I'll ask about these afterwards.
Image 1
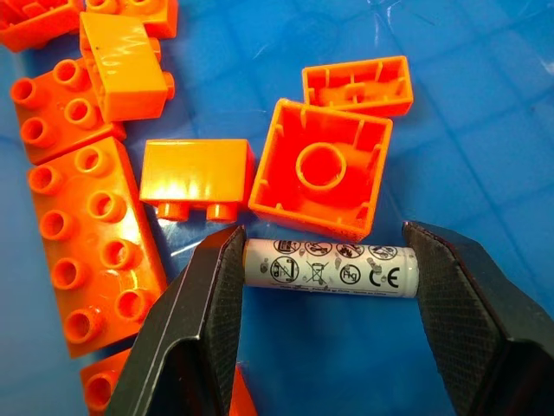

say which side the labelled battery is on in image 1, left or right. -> Right.
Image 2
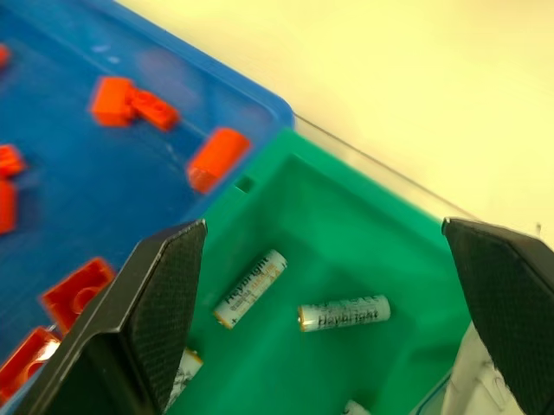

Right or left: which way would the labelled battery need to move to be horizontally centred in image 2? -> Right.
